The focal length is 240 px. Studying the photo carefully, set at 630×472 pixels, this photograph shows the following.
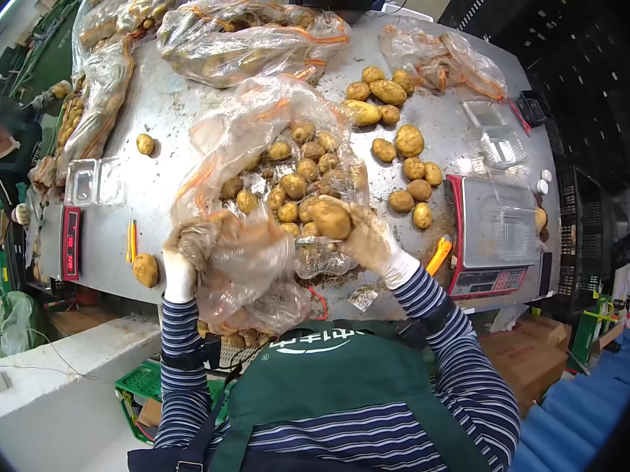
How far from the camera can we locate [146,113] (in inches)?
24.75

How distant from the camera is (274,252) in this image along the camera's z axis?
0.44m

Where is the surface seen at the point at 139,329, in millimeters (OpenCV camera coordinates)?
(-1112, 613, 1165)

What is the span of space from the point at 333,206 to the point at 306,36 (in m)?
0.50

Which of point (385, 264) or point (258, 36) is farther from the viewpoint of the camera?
point (258, 36)

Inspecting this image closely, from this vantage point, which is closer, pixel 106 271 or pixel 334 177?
pixel 334 177

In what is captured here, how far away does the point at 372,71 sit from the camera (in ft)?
1.84

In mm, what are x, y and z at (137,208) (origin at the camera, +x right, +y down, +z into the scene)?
(-568, -86, 622)

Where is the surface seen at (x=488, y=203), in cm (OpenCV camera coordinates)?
(44.6, -8.1, 49.7)

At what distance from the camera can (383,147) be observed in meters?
0.57

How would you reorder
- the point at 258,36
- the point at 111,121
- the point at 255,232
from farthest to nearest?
the point at 111,121 > the point at 258,36 > the point at 255,232

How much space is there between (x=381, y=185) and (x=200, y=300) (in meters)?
0.51

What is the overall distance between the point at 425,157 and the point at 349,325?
0.49 metres

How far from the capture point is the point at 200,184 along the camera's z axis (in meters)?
0.53

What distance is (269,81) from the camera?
0.45 metres

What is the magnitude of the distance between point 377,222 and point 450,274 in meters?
0.37

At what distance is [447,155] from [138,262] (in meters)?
0.94

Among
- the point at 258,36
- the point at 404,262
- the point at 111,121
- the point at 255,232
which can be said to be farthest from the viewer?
the point at 111,121

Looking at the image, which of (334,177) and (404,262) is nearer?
(404,262)

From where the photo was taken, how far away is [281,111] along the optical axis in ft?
1.79

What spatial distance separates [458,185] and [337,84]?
44.7cm

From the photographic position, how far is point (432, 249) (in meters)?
0.60

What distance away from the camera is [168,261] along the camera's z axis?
0.32 meters
